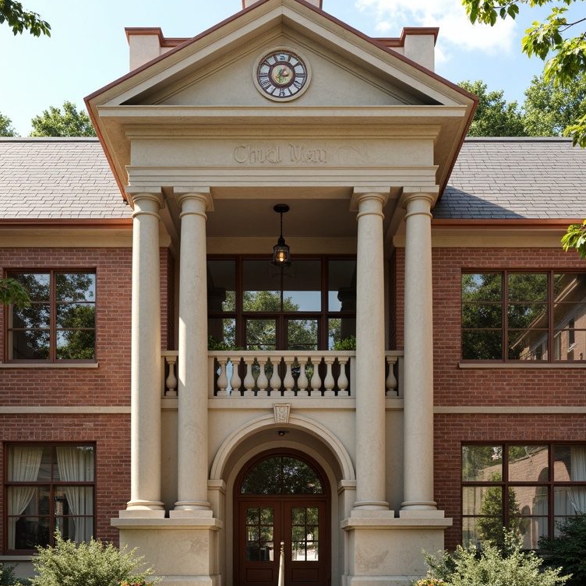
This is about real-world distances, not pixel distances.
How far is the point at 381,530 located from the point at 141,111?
818 cm

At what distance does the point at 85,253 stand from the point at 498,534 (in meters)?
10.1

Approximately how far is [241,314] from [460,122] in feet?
20.5

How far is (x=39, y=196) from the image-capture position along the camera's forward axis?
20.0 m

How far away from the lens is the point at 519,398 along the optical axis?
1834 cm

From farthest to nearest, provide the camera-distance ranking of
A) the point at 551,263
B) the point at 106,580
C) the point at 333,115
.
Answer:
the point at 551,263, the point at 333,115, the point at 106,580

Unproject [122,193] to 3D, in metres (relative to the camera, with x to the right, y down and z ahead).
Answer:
(-3.60, -2.10, 19.34)

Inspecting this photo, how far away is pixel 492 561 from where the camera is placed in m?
13.2

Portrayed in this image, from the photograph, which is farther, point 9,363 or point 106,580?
point 9,363

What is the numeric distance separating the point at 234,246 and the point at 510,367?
6256mm

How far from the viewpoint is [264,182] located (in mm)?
16174

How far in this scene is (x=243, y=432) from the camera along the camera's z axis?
16183mm

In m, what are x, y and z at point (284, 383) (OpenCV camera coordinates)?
(-0.17, 1.68, 16.81)

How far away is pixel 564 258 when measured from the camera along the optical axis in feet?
62.1

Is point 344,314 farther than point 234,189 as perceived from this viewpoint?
Yes

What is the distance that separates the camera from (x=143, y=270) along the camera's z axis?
15.9 m

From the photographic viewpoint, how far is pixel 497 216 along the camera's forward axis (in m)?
19.0

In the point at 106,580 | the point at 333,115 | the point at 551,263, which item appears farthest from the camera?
the point at 551,263

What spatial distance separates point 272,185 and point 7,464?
7846 millimetres

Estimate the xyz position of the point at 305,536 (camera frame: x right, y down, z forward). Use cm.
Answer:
(25, 501, 1861)

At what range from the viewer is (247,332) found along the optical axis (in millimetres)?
19467

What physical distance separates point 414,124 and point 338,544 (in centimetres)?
820

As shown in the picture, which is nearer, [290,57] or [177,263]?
[290,57]
